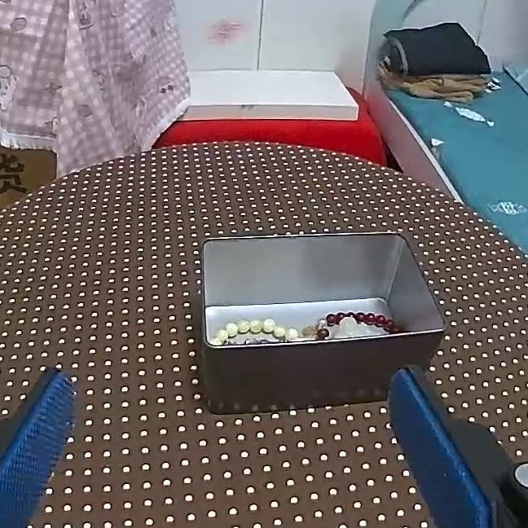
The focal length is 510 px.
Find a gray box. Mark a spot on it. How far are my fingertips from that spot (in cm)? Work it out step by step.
Where the fingertips would meet: pixel (234, 374), depth ≈ 13.1 cm
Gray box: pixel (284, 279), depth ≈ 36.9 cm
Ahead = object depth - fingertip depth = 36.9 - 13.1 = 23.8 cm
Right of the fingertips ≈ 3.6 cm
Down from the fingertips ≈ -0.8 cm
Straight-line distance = sqrt(ahead^2 + right^2 + down^2) = sqrt(23.8^2 + 3.6^2 + (-0.8)^2) = 24.1 cm
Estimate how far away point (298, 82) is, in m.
1.598
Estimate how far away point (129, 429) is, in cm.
30.1
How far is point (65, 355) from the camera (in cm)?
34.4
